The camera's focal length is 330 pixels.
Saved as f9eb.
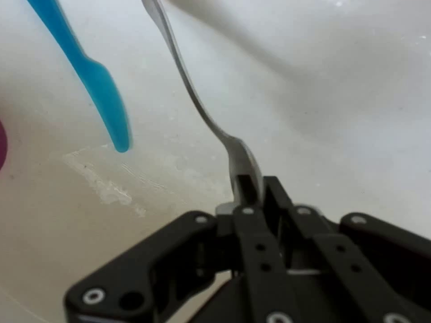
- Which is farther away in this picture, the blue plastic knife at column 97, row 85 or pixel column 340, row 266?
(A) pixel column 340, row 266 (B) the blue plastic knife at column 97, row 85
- B
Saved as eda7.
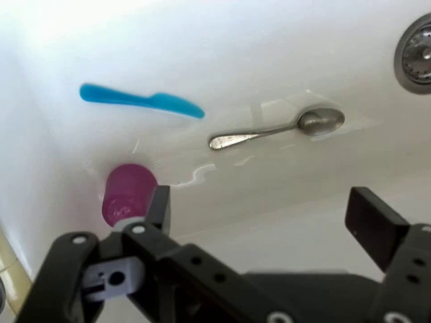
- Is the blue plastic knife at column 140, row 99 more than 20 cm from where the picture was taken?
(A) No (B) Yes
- B
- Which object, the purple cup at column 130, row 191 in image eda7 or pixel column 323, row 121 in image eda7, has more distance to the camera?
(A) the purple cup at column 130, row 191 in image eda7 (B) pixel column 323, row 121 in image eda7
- B
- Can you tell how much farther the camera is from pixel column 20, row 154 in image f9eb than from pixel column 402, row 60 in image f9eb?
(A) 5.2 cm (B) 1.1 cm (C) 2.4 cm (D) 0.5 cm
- A
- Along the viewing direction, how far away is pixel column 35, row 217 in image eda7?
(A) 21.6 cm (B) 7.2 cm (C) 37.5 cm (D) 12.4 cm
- C
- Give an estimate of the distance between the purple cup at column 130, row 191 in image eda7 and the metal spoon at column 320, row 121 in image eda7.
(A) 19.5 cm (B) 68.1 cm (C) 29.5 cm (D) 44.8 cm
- C
